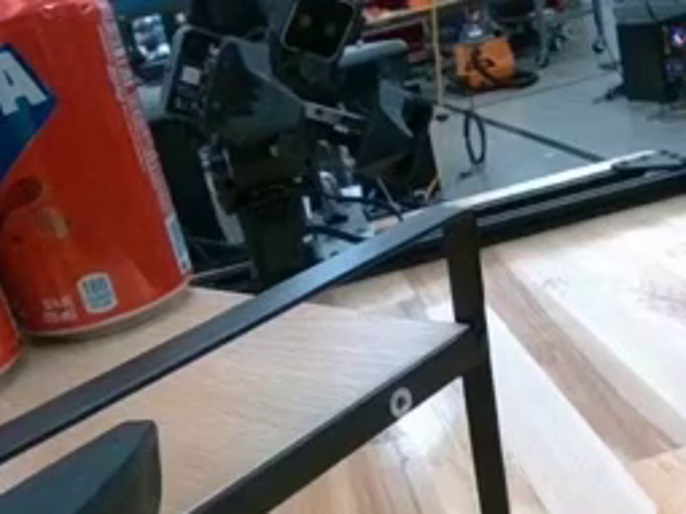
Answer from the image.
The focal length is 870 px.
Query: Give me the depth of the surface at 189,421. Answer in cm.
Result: 18.8
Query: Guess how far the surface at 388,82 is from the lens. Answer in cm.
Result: 61.4
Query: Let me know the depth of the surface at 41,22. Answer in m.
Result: 0.278
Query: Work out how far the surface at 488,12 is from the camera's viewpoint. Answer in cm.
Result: 495.9
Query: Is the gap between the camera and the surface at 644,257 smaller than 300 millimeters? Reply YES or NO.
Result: NO
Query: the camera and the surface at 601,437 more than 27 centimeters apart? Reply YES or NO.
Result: YES
